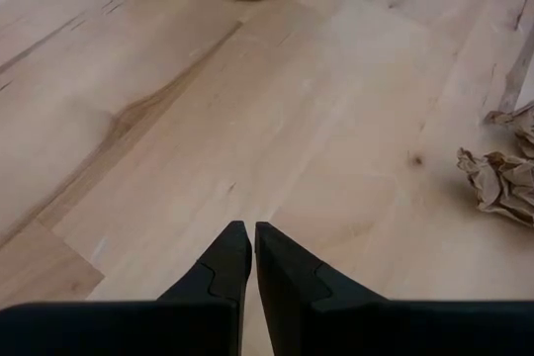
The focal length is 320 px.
Q: How far away from the viewer does the paper near 502,174 sit? Use inches.
A: 6.2 inches.
Q: Which way is the paper near 502,174, left or right of the gripper jaws?
A: Right.
Q: In the gripper's frame of reference, is the paper near 502,174 up or down from the jaws' axis, and how much? Use inches.
A: Up: 0.2 inches.
